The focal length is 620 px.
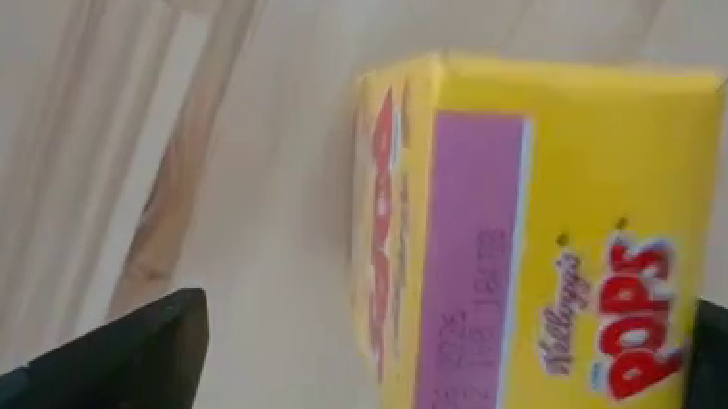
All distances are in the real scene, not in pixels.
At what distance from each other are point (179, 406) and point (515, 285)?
0.177 feet

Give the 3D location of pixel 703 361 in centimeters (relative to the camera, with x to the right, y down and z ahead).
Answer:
(5.0, 2.3, 9.0)

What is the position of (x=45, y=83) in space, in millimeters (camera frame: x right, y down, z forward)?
(-97, -37, 192)

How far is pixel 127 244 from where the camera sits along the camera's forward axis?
203 mm

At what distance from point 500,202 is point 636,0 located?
0.161 metres

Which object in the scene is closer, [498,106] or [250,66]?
[498,106]

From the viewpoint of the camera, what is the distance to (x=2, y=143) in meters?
0.194

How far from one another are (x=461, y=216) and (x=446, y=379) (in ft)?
0.073

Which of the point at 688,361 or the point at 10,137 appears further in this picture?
the point at 10,137

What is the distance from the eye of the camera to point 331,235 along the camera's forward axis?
0.685ft

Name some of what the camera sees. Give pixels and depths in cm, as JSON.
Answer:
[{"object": "standing yellow cereal box", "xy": [542, 294], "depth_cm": 8.2}]

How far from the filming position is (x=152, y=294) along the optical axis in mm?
207

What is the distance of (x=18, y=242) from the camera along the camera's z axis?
0.199m

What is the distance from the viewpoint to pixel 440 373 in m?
0.083

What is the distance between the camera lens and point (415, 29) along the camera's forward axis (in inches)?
7.88

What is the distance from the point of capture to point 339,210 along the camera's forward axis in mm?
208

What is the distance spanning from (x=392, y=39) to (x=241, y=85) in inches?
1.99

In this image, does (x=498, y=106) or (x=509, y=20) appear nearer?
(x=498, y=106)
